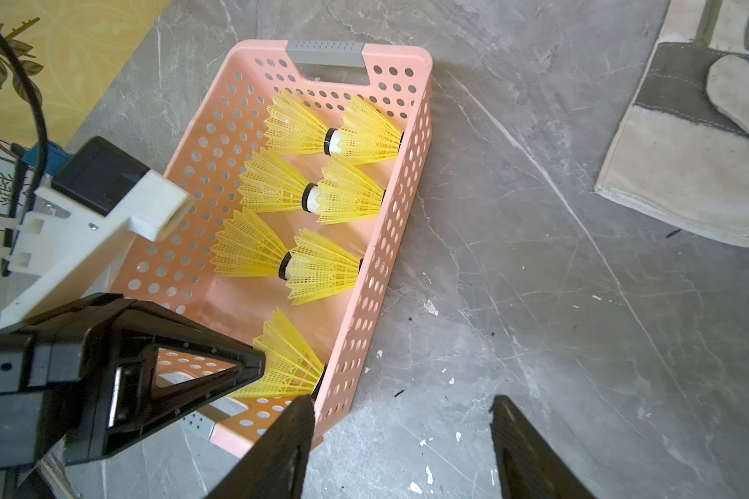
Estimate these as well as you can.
What depth would a depth sensor at the camera report for the neon yellow shuttlecock at (371, 136), in cm? Digits only.
27.2
Does the neon yellow shuttlecock at (371, 136) appear on the right-hand side relative to the gripper? (Y/N)
N.
How much do I need to move up or down, in my own frame, to center the gripper on the neon yellow shuttlecock at (371, 136), in cm?
6.0 up
